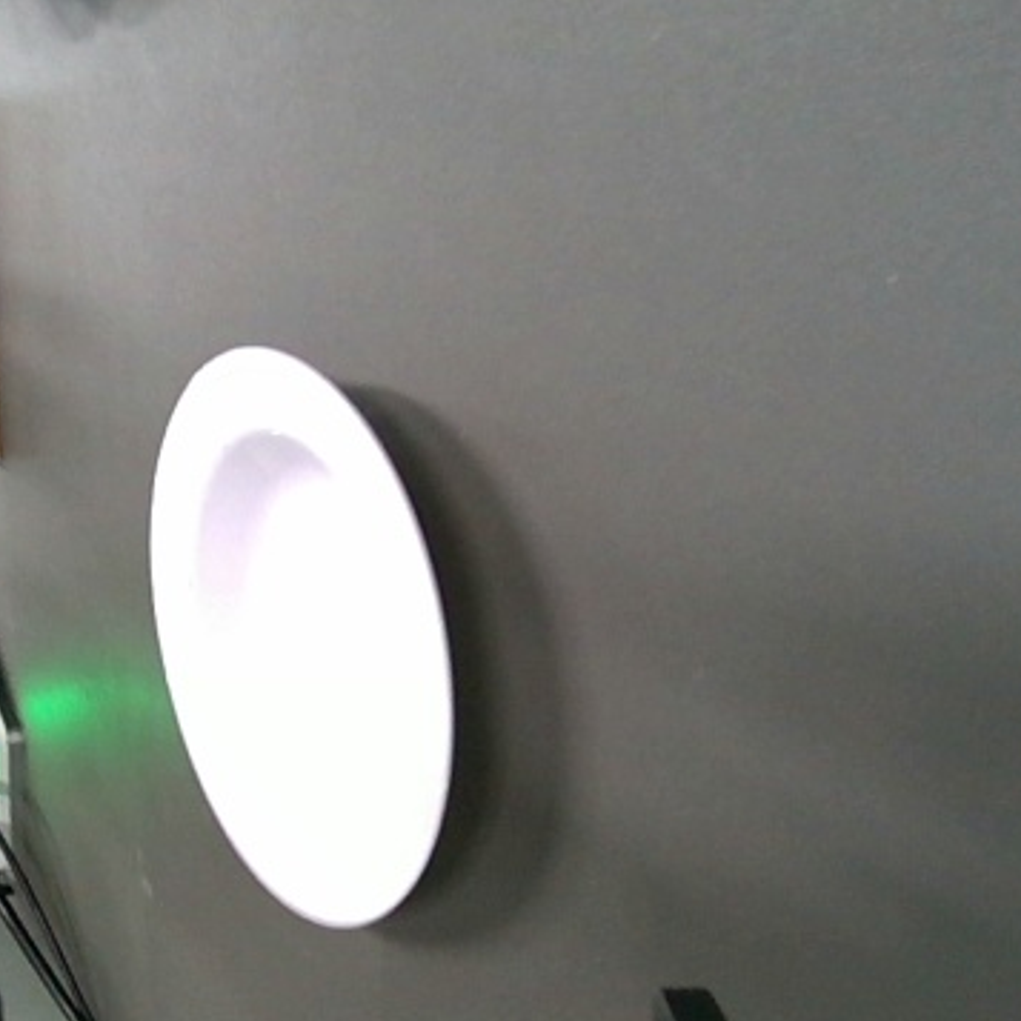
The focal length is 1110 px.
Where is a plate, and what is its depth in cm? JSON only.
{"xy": [298, 633], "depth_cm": 45.4}
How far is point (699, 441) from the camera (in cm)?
28.2
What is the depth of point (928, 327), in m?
0.23
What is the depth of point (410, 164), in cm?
35.6
